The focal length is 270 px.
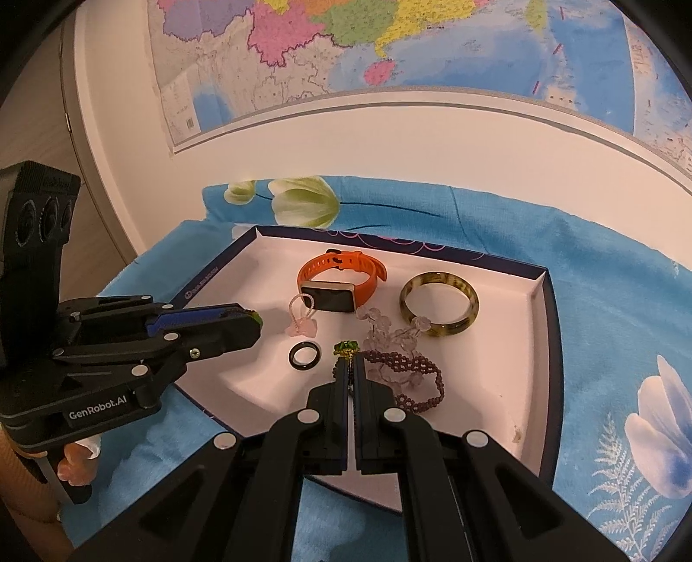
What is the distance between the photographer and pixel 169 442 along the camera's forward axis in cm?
14.0

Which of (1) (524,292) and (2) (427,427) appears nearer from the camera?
(2) (427,427)

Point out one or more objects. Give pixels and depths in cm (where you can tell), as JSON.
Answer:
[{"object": "orange watch band", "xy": [342, 281]}, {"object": "clear bead bracelet", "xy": [388, 336]}, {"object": "purple bead bracelet", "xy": [415, 376]}, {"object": "mottled amber bangle", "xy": [439, 307]}, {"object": "black ring", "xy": [305, 356]}, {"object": "pink charm", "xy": [303, 327], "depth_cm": 19.7}]

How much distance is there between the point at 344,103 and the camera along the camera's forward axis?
0.811ft

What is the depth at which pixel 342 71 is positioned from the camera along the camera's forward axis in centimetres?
21.7

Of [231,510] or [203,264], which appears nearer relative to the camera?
[231,510]

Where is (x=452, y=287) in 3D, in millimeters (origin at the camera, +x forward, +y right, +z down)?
(208, 87, -9)

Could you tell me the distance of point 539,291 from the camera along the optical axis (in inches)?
6.80

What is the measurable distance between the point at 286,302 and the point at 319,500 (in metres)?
0.158

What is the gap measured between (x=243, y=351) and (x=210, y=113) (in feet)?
1.379

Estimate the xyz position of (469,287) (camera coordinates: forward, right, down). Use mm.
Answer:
(193, 96, -9)

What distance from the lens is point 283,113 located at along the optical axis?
11.35 inches

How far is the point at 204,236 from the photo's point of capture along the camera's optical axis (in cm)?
36.3

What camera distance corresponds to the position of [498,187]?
0.232 m

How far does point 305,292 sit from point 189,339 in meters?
0.105

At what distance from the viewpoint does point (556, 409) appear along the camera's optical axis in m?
0.099

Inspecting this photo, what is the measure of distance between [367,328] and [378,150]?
0.699 feet

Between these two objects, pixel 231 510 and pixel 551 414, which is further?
pixel 551 414
